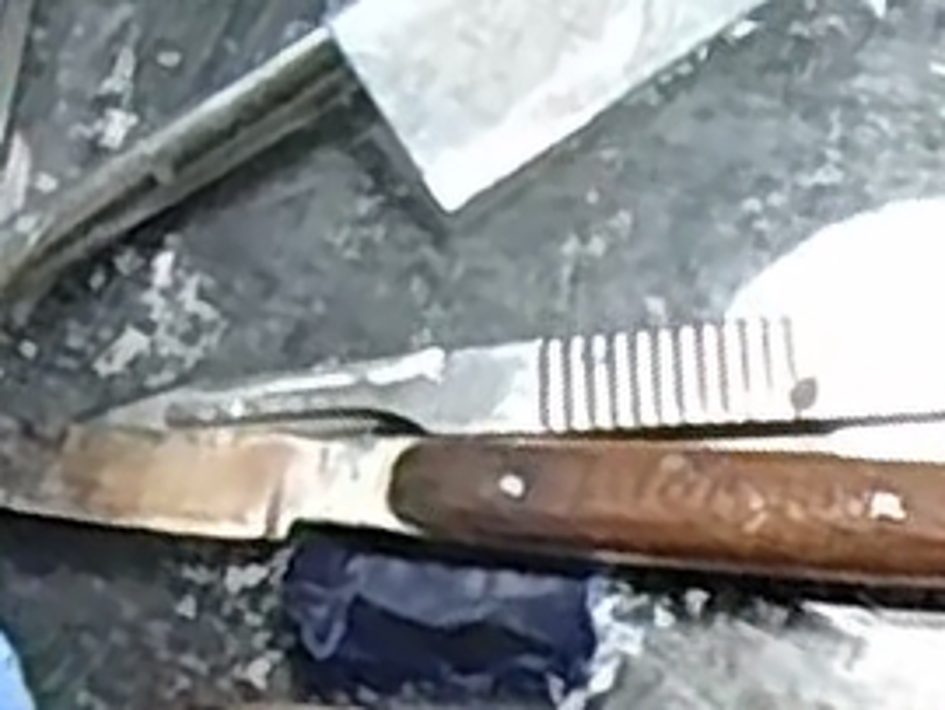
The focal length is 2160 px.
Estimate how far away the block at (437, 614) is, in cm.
18.3
